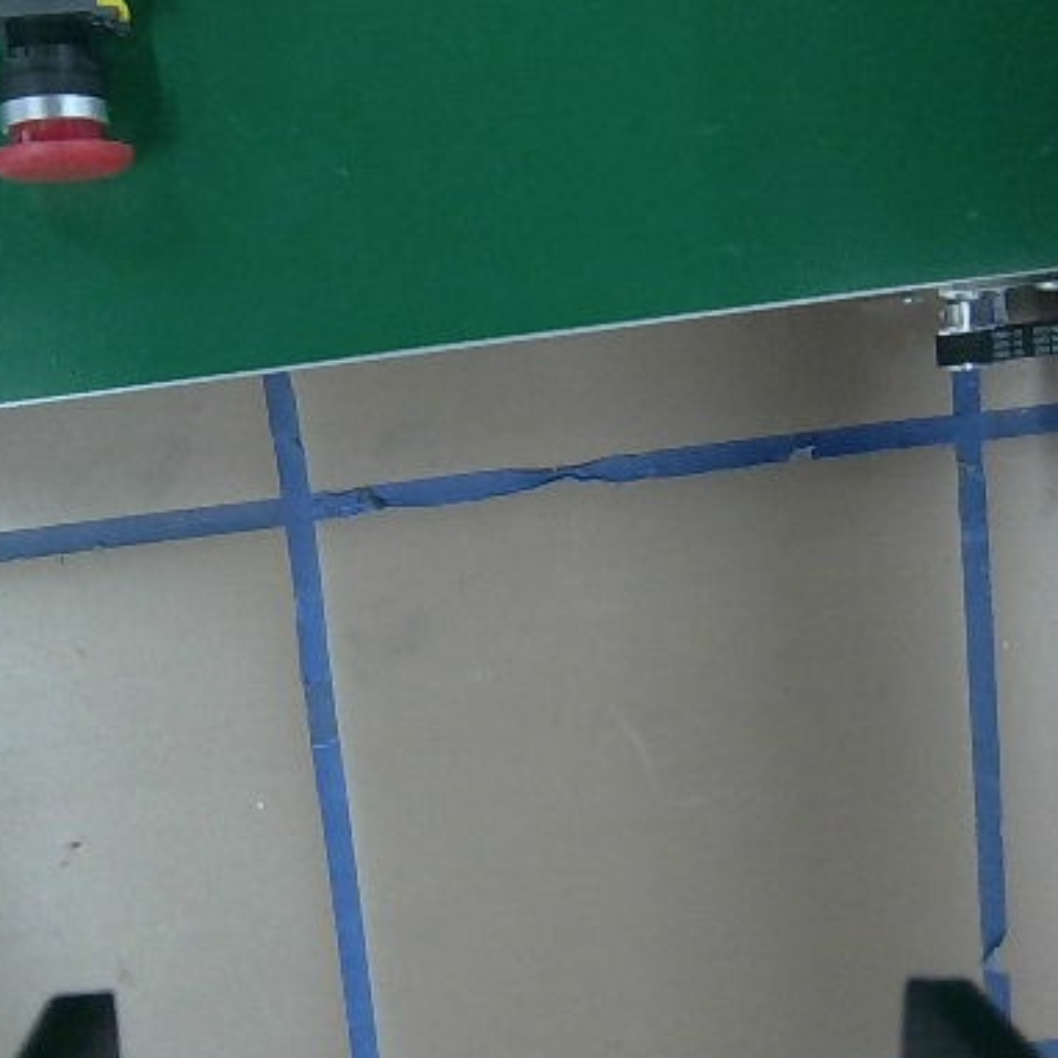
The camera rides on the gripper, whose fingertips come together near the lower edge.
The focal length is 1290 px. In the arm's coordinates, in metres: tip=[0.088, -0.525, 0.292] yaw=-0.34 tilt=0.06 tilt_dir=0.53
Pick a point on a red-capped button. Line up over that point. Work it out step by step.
Red-capped button: at (56, 153)
Spot straight below the gripper: (412, 655)
Error right in the image ~ -0.095 m
Error up in the image ~ 0.153 m
Image right, in the arm's axes = (cos(yaw), sin(yaw)) = (cos(-0.34), sin(-0.34)) = (0.943, -0.333)
Image up, in the arm's axes = (-sin(yaw), cos(yaw)) = (0.333, 0.943)
Move = error right * image right + error up * image up = -0.095 * (0.943, -0.333) + 0.153 * (0.333, 0.943) = (-0.039, 0.176) m
Target = tip + move = (0.088, -0.525) + (-0.039, 0.176) = (0.049, -0.349) m
Length of the move = sqrt((-0.039)**2 + 0.176**2) = 0.180 m
Already lined up (within 0.02 m)? 0.180 >= 0.02, so no
